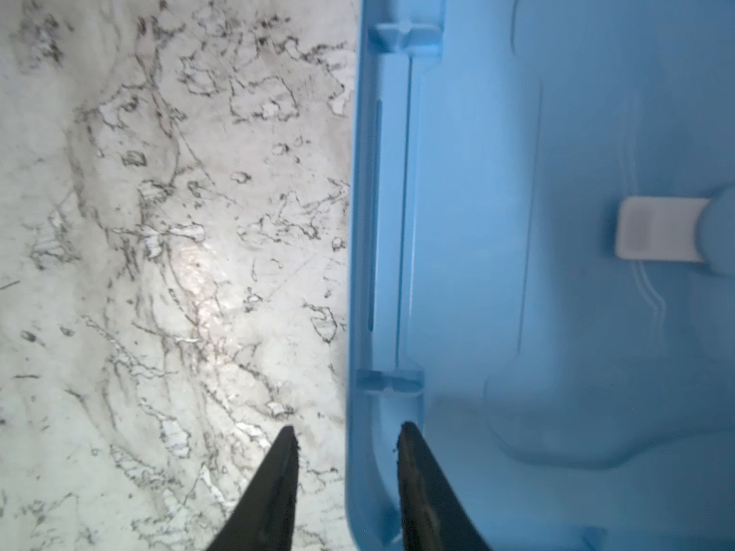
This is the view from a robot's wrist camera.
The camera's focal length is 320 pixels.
Camera distance of the surface at (483,111)?
[A] 4.0 in
[B] 5.9 in
[A] 4.0 in
What depth would a depth sensor at the camera report for the surface at (230,111)?
[A] 8.8 in
[B] 4.2 in
[B] 4.2 in
Depth estimate for the surface at (537,443), please.
[A] 4.6 in
[B] 8.3 in
[C] 2.6 in
[D] 1.4 in
[A] 4.6 in
Depth reading at the surface at (529,141)?
[A] 8.4 in
[B] 4.1 in
[B] 4.1 in
What depth would a depth sensor at the camera report for the surface at (706,524)?
[A] 9.9 in
[B] 42.3 in
[C] 20.4 in
[D] 4.8 in
[D] 4.8 in
Depth to the surface at (189,389), please.
[A] 4.7 in
[B] 3.2 in
[A] 4.7 in
Find the depth of the surface at (72,140).
[A] 4.2 in
[B] 1.9 in
[A] 4.2 in
